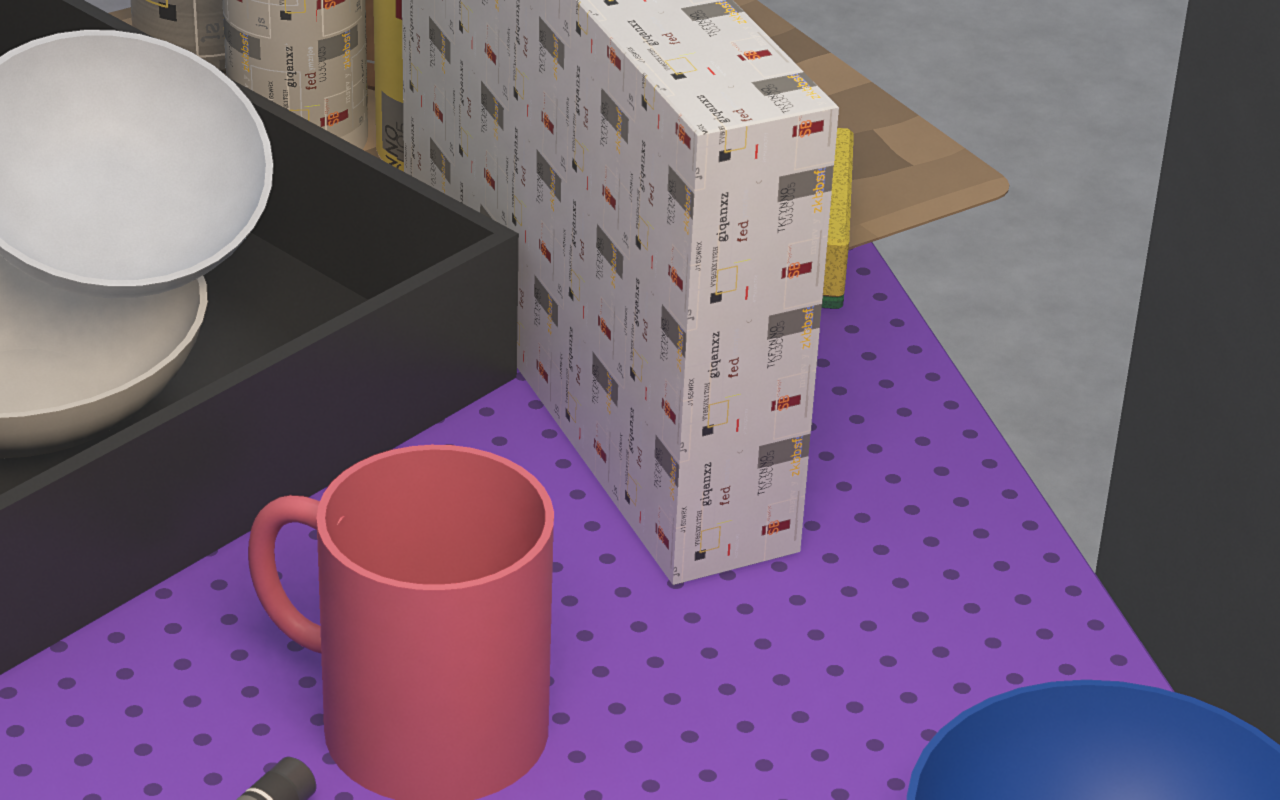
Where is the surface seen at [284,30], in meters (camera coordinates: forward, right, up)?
(1.377, -0.168, 0.174)

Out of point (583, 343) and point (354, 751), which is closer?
point (354, 751)

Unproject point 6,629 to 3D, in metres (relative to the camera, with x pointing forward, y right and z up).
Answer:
(1.107, -0.240, -0.087)

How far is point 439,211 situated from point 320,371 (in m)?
0.12

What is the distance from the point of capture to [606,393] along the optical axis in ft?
3.92

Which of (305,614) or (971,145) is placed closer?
(305,614)

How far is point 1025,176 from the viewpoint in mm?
3238

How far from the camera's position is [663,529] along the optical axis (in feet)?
3.83

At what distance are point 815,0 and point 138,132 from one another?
2.34 metres

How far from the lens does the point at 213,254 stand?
4.082 feet

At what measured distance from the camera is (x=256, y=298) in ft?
4.35

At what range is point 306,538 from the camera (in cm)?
119.2

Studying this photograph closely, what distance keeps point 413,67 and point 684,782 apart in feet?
1.33

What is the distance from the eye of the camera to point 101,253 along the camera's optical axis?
125.3 centimetres

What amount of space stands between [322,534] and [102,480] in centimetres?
12.3

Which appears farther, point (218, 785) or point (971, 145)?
point (971, 145)

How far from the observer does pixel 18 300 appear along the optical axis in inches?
50.87
